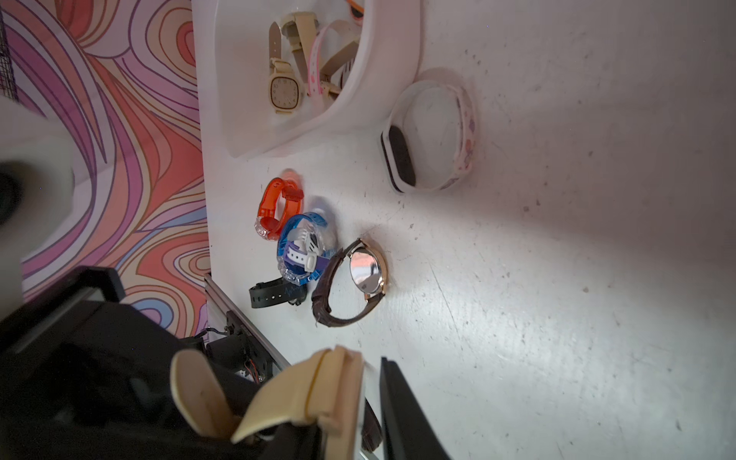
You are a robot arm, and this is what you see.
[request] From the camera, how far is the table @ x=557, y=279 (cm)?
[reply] 14cm
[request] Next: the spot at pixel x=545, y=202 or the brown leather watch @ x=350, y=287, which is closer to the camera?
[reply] the spot at pixel x=545, y=202
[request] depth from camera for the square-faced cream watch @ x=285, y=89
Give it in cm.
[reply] 28cm
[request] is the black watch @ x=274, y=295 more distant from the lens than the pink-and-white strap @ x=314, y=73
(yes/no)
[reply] yes
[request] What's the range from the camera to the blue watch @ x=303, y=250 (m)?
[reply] 0.25m
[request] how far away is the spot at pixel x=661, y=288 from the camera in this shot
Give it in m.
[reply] 0.11m
